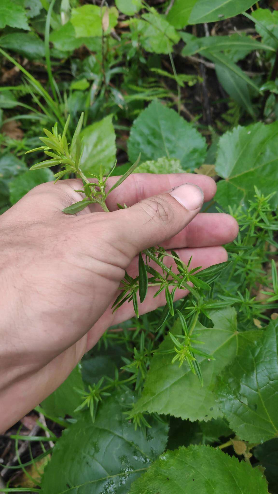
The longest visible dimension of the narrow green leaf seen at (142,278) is 3 cm.
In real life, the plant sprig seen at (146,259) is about 18 cm long.
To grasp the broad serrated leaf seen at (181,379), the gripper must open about 8 cm.
